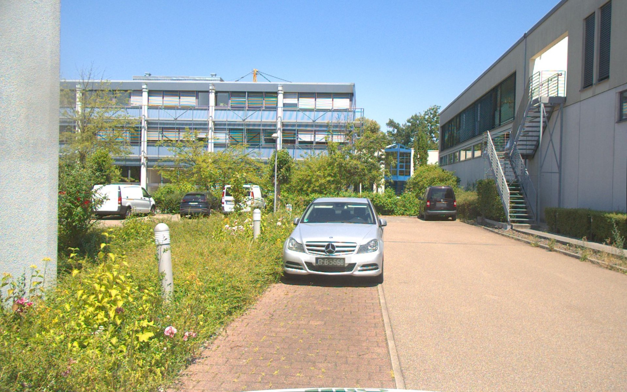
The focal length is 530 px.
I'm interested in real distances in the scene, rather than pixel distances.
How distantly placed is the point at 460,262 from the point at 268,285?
546 centimetres

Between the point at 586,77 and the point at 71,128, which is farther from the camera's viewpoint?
the point at 71,128

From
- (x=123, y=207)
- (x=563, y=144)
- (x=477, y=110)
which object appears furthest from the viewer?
(x=477, y=110)

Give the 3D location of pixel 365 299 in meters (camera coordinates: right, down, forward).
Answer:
(0.70, 1.50, 7.75)

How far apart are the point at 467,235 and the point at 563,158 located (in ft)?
18.6

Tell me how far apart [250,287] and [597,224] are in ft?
42.1

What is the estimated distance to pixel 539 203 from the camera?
22.1 m

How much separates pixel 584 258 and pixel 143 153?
3992 centimetres

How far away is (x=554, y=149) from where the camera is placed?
22733 millimetres

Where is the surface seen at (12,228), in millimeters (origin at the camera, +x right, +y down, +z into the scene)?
(-5224, 579, 8993)

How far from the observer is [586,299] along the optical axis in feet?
26.7

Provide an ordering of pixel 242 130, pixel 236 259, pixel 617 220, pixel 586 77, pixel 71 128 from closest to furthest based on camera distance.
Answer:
pixel 236 259 → pixel 617 220 → pixel 586 77 → pixel 71 128 → pixel 242 130

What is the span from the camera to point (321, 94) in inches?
1792

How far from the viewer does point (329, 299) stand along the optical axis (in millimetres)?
7840

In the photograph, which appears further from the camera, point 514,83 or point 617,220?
point 514,83

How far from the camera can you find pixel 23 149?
924 centimetres

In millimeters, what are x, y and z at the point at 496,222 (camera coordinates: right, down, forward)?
(8216, 1294, 24383)

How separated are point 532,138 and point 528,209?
5.43m

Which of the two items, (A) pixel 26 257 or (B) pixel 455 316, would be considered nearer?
(B) pixel 455 316

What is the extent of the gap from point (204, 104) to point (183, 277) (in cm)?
4390

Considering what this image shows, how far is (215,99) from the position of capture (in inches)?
1818

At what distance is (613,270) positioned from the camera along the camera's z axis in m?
11.3

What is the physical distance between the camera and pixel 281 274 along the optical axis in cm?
957
